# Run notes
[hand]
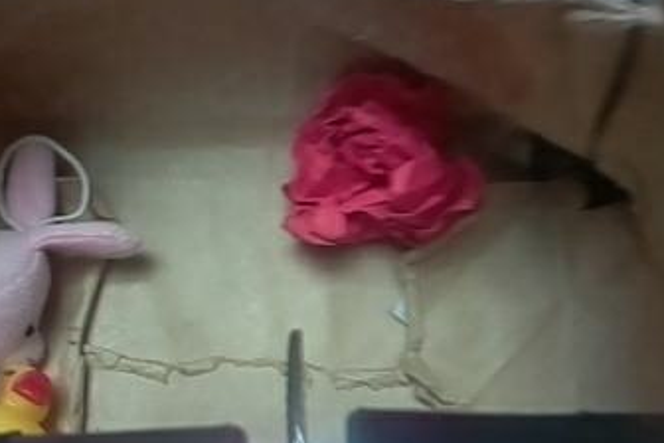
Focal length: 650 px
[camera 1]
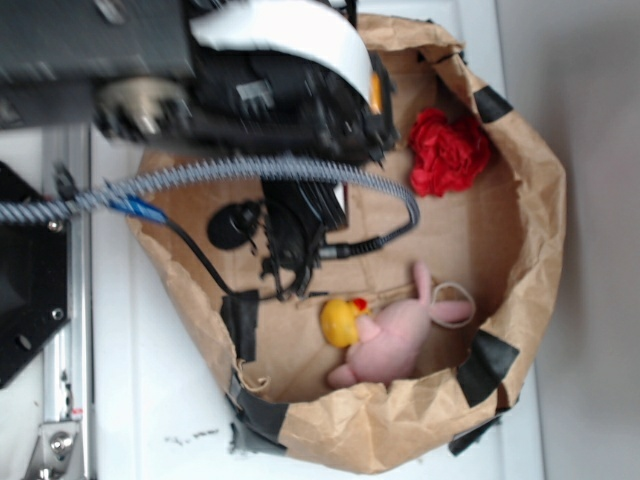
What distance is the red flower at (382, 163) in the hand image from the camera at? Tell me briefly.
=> 7.1 inches from the camera.
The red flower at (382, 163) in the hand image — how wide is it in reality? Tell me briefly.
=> Somewhere near 2.0 inches.
